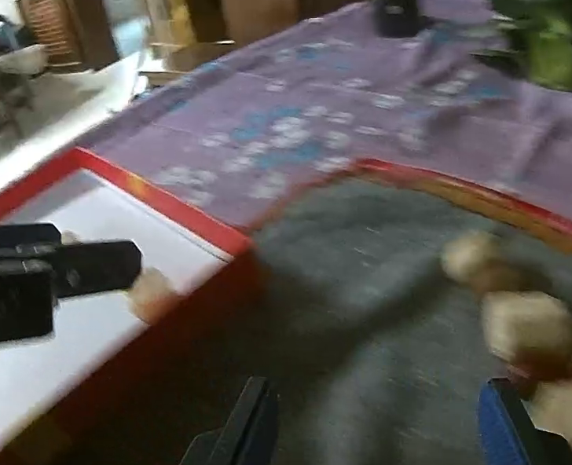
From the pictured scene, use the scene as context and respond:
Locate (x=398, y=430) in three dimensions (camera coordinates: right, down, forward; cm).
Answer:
(4.2, 7.6, 17.2)

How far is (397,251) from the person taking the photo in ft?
0.802

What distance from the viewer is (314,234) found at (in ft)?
0.883

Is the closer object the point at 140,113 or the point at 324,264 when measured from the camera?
the point at 324,264

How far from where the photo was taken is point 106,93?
297.3 centimetres

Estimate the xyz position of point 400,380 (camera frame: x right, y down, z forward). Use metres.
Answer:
(0.046, 0.061, 0.189)

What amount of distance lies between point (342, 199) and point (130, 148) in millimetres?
242

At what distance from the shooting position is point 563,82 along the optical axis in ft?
1.109

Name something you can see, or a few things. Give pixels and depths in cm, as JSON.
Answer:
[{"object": "grey mat", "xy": [367, 276], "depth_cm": 23.6}]

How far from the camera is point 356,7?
617mm

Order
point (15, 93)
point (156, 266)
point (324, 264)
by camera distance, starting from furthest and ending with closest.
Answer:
point (15, 93) > point (156, 266) > point (324, 264)

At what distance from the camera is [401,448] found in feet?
0.545

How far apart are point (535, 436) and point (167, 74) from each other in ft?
5.295

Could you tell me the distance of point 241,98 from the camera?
45.7 cm

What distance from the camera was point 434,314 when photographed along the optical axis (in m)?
0.210

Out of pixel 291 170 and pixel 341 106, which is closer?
pixel 291 170

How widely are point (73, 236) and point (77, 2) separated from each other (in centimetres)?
372.8

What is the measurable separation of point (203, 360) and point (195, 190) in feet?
0.525
